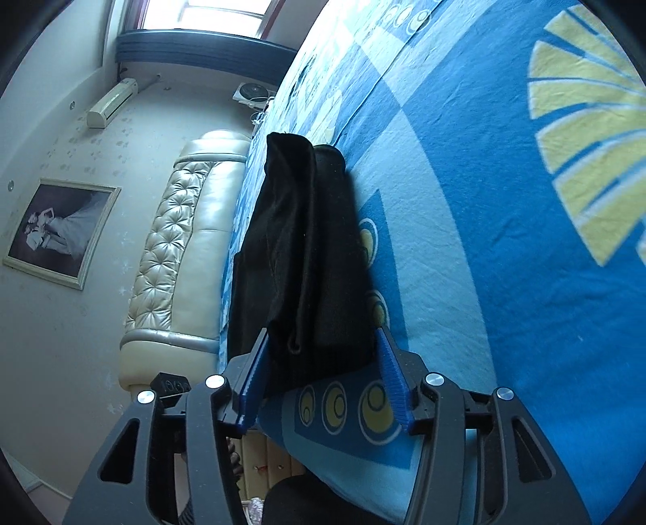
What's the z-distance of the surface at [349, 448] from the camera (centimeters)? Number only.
12.4
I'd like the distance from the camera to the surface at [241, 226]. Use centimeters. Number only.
104.1
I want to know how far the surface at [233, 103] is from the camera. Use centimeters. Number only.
220.2
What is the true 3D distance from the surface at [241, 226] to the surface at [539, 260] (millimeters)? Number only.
1096
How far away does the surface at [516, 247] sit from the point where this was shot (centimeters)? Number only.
6.5
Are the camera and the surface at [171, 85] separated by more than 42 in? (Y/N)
Y
